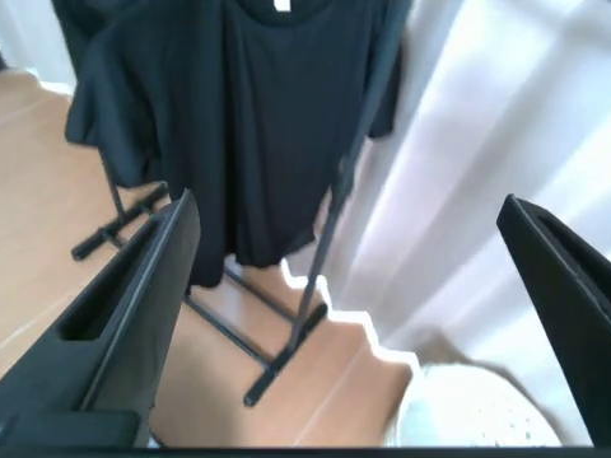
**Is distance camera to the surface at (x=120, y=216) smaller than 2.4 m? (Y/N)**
Y

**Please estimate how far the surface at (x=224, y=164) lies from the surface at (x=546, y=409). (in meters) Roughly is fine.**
My estimate is 1.0 m.

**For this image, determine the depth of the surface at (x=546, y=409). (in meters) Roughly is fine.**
The surface at (x=546, y=409) sits about 1.0 m away.

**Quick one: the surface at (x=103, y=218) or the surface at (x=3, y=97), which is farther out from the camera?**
Farther: the surface at (x=3, y=97)

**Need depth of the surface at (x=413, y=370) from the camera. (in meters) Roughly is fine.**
I'd estimate 1.3 m.

